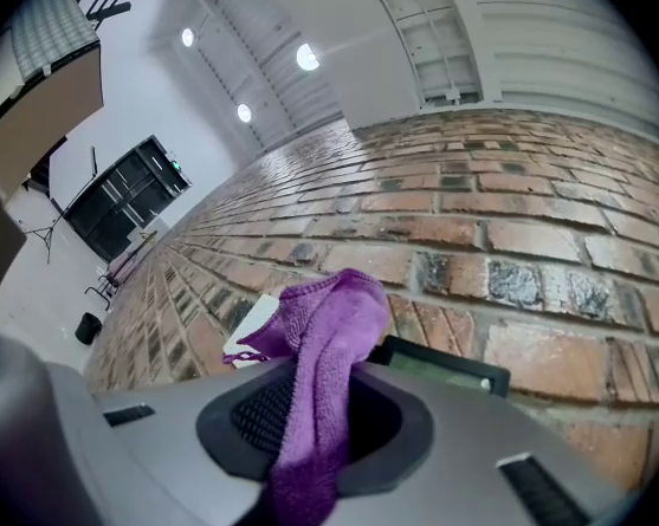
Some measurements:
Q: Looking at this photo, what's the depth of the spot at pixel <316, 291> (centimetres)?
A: About 10.0 centimetres.
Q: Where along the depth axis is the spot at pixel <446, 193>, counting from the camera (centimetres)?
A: About 22.3 centimetres.
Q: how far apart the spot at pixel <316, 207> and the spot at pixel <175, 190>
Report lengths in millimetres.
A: It's about 5457 millimetres.
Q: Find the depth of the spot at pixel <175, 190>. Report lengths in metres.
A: That's 3.597 metres.
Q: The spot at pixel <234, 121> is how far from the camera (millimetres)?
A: Looks like 4126 millimetres.
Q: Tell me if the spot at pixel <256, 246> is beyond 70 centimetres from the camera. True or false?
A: false
